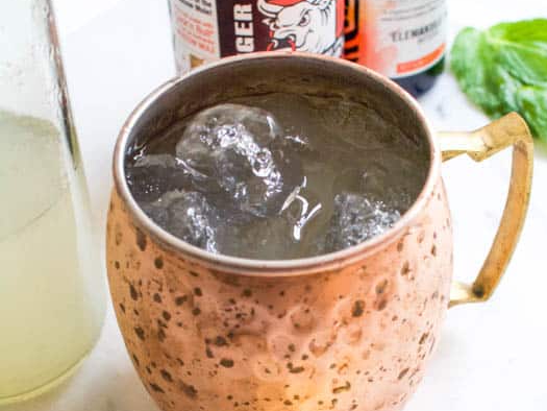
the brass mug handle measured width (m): 0.026
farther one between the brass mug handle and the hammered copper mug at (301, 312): brass mug handle
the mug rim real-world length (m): 0.081
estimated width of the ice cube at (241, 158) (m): 0.033
